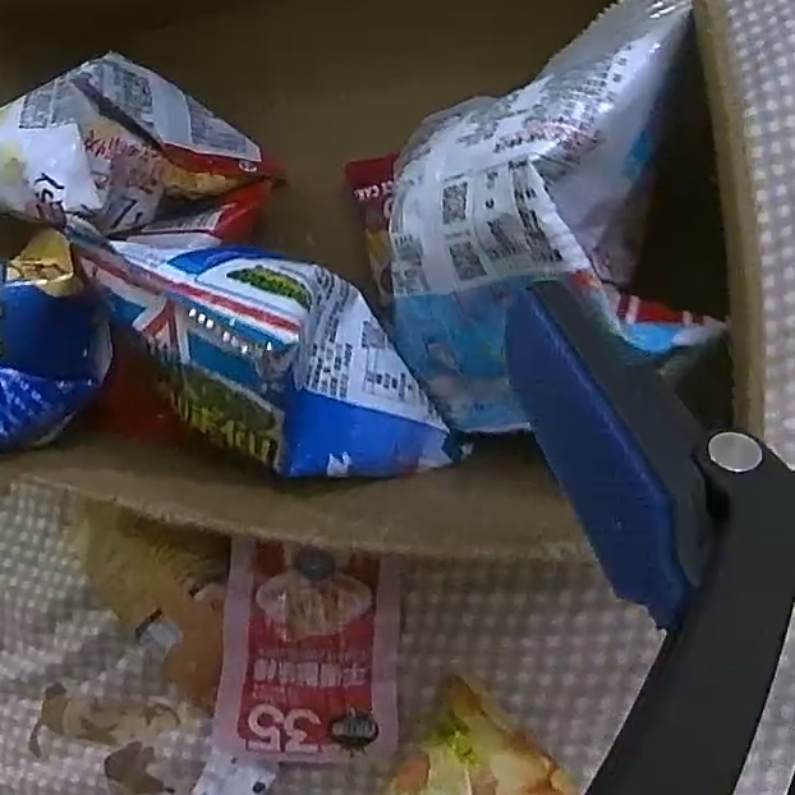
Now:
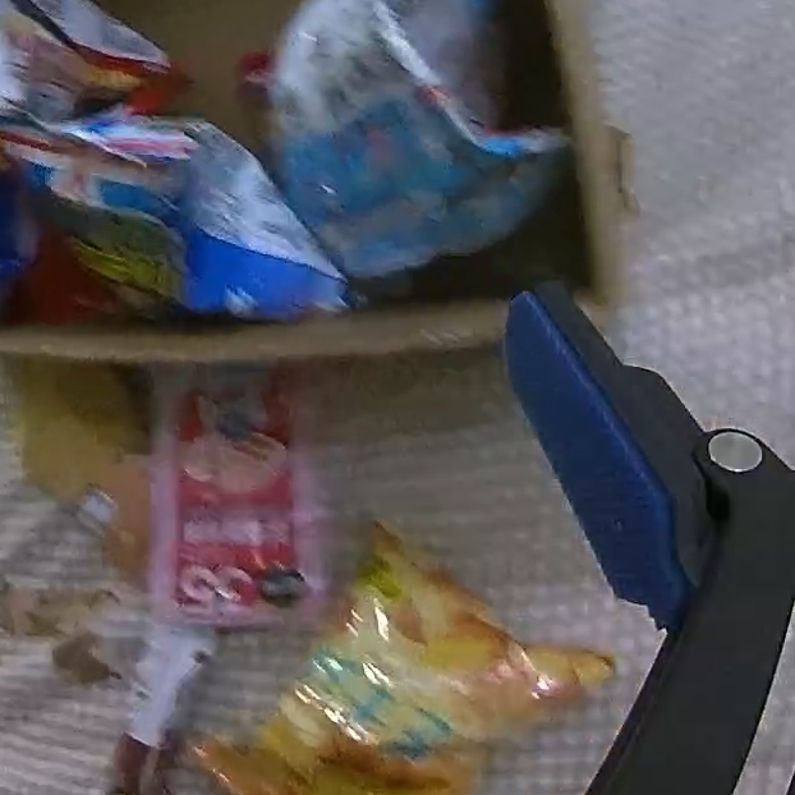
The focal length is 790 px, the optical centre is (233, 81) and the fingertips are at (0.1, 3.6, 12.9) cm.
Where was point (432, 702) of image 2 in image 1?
out of view
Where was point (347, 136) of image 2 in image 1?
[474, 299]
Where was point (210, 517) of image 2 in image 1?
[282, 656]
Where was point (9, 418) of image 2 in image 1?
[71, 519]
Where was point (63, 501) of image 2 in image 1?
[125, 617]
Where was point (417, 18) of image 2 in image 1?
[569, 182]
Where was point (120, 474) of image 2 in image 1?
[189, 603]
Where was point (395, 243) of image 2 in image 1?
[514, 407]
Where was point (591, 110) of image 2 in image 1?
[742, 276]
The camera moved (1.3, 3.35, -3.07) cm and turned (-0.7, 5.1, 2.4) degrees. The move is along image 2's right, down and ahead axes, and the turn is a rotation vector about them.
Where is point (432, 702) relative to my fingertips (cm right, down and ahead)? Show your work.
Same point in image 1: out of view, so can't triangulate
Depth ~ 15.2 cm
Right of the camera ~ 5.1 cm
Down from the camera ~ 16.0 cm
Offset = (right, down, depth) - fingertips = (5.1, 16.0, 15.2) - (0.1, 3.6, 12.9) = (5.0, 12.4, 2.3) cm
Is that point where the fingertips would close? no
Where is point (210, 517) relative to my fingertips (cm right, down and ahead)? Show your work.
Same point in image 1: (282, 656)
Lens distortion: too large to triangulate
Depth ~ 23.7 cm
Right of the camera ~ -0.8 cm
Down from the camera ~ 14.7 cm
Offset = (right, down, depth) - fingertips = (-0.8, 14.7, 23.7) - (0.1, 3.6, 12.9) = (-0.9, 11.1, 10.8) cm
Is that point where the fingertips would close? no
